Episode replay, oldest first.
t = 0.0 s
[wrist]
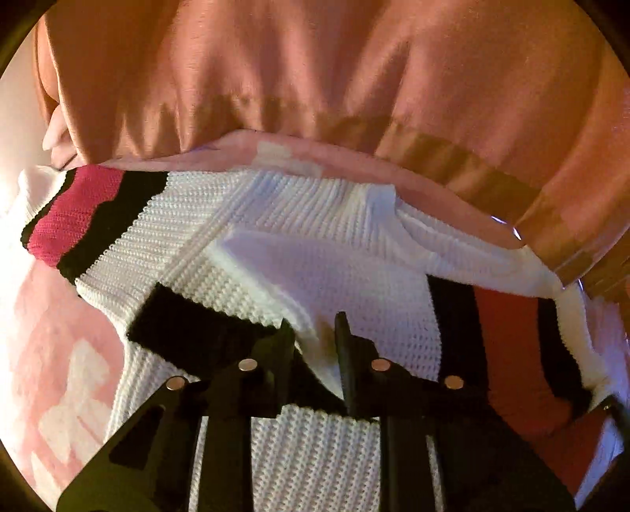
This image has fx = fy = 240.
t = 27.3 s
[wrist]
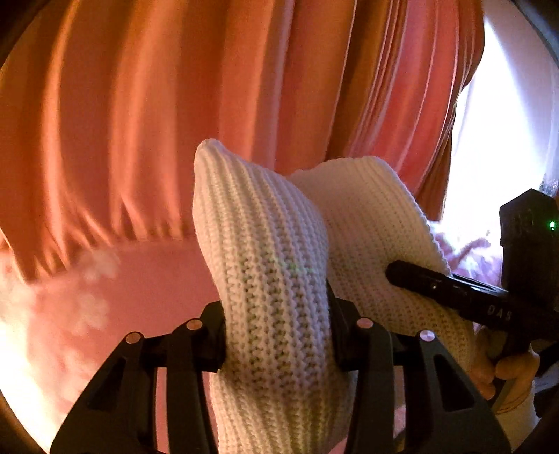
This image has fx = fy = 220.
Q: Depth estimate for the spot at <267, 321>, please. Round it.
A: 0.08 m
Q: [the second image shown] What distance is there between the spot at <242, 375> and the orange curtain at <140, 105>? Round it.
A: 0.44 m
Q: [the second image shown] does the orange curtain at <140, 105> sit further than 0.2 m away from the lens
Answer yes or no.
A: Yes
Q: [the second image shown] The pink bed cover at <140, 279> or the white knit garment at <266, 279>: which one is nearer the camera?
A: The white knit garment
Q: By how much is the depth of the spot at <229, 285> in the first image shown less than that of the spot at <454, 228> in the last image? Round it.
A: 0.63 m
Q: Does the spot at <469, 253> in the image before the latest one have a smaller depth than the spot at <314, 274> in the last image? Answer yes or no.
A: No
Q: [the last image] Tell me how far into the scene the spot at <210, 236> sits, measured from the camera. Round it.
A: 0.10 m
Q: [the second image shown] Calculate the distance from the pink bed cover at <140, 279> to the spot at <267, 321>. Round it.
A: 0.45 m
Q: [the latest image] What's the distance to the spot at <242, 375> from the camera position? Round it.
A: 0.07 m
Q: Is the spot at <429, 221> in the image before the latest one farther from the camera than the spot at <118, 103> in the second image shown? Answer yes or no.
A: No
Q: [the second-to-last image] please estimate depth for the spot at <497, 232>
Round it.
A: 0.25 m
